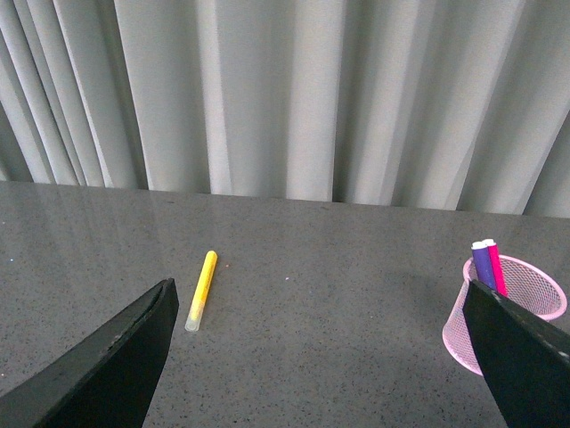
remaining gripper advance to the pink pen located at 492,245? 20.3 cm
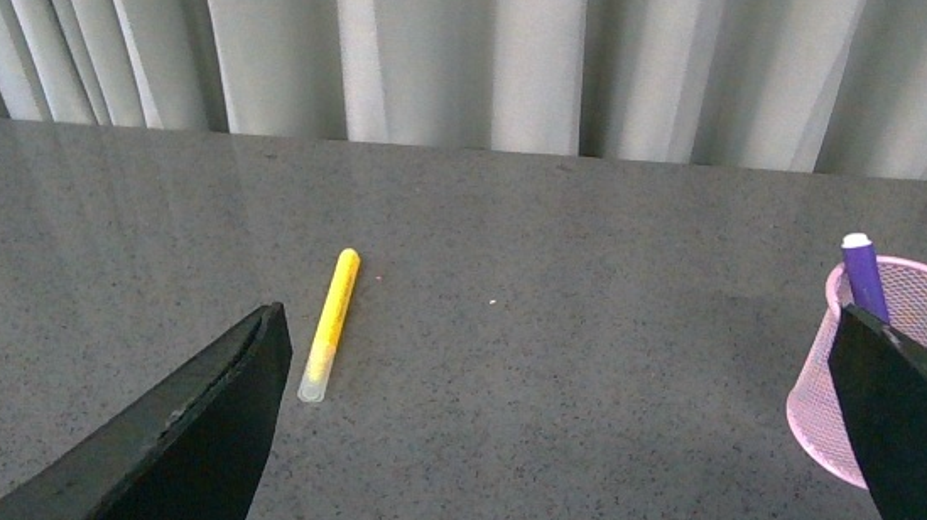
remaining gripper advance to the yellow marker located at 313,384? 21.4 cm
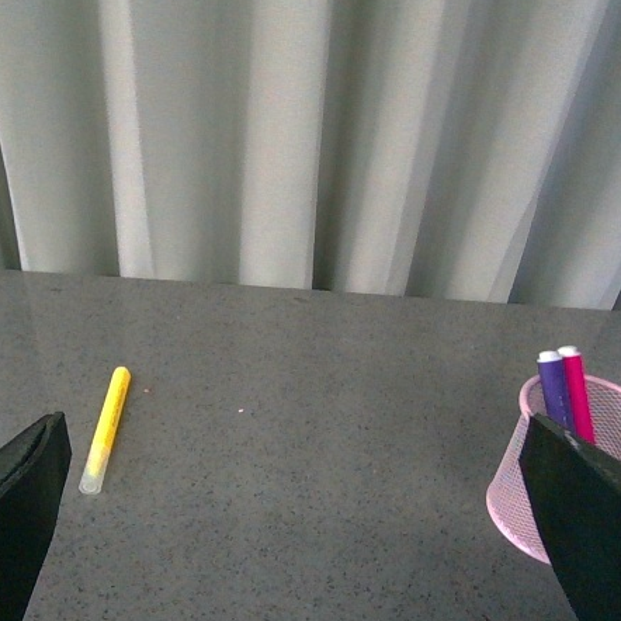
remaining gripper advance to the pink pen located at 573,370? 16.6 cm
